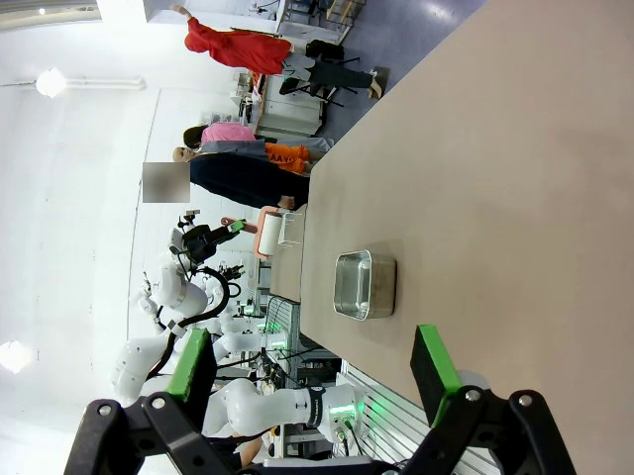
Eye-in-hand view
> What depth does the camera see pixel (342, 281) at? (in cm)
approx. 77 centimeters
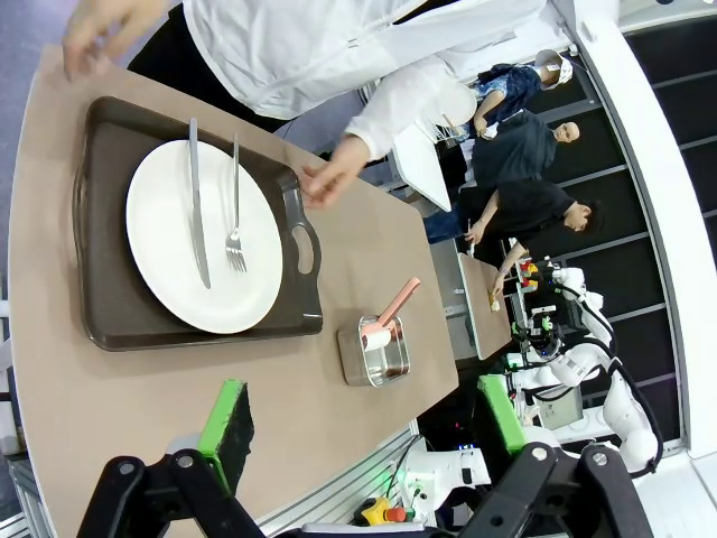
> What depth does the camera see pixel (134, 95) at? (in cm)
approx. 44 centimeters
